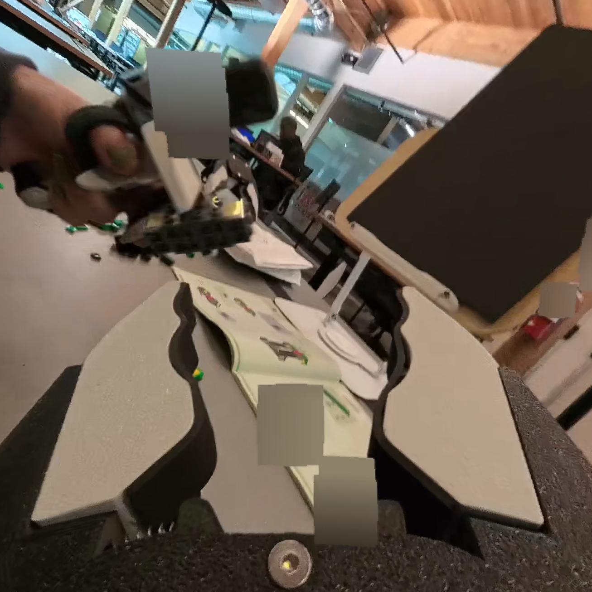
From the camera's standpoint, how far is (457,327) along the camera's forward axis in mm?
102

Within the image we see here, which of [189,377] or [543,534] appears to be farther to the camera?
[189,377]

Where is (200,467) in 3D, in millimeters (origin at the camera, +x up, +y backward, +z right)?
(-34, -71, -19)

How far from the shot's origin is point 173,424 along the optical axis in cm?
7.2

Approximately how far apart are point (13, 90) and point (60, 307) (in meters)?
0.142

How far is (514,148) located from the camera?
1.718 ft

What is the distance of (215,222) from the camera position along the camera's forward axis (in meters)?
0.178

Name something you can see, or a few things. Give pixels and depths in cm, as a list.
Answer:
- booklet [282,347]: 40.7 cm

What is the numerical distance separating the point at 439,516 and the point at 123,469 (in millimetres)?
56

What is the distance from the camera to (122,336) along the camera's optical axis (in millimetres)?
96

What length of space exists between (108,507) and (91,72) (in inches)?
121.58

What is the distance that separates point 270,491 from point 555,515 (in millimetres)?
217

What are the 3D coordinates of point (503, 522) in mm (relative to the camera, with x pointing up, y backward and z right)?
(-37, -57, 33)

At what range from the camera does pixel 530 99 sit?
0.550 metres

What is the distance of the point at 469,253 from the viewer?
1.572 feet

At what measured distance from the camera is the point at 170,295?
11.4cm
